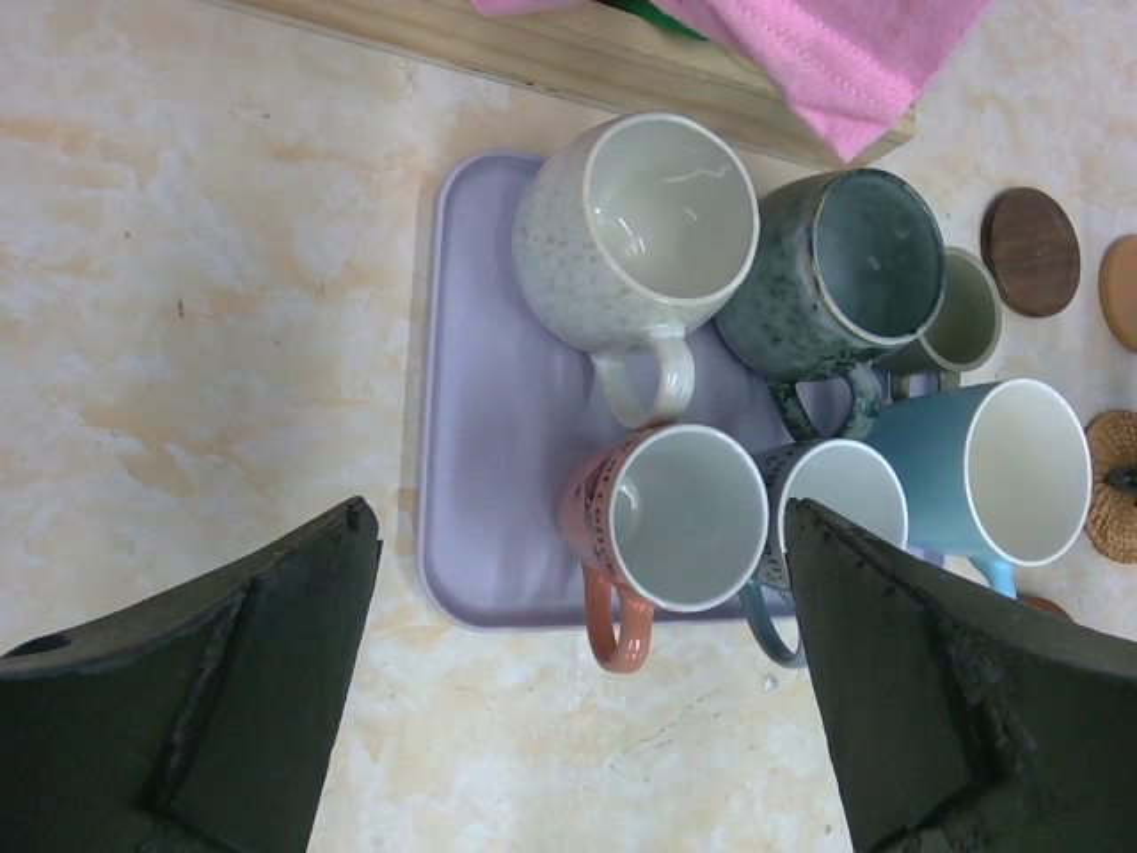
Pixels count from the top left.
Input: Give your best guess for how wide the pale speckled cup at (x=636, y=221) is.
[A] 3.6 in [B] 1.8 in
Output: A
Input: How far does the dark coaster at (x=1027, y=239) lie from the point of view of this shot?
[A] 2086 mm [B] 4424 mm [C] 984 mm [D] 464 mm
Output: D
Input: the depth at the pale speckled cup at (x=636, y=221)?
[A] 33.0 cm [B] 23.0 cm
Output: A
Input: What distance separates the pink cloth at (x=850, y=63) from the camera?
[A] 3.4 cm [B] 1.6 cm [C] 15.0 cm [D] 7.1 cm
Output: C
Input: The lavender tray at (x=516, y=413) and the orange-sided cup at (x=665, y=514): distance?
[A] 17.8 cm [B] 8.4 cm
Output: B
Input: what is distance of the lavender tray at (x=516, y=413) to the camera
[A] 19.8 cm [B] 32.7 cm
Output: B
